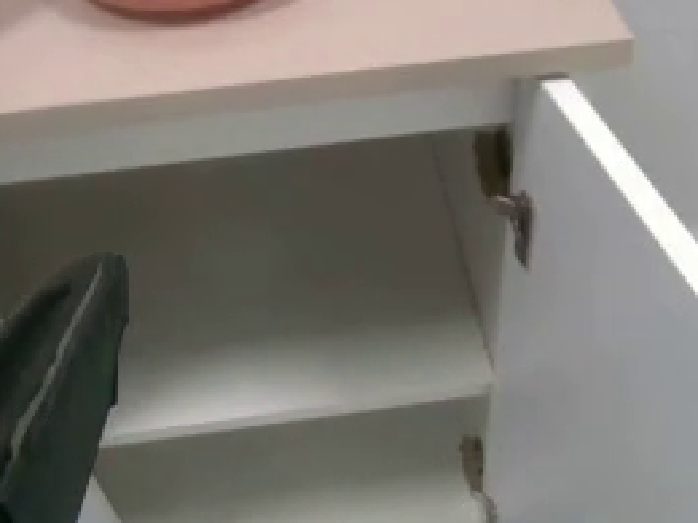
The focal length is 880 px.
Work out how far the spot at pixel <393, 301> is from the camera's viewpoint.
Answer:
~87.7 cm
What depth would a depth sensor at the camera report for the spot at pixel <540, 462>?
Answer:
~73.1 cm
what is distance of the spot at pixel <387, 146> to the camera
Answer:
~101.4 cm
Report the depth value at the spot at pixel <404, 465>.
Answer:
~105.5 cm
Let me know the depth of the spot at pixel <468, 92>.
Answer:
~55.6 cm
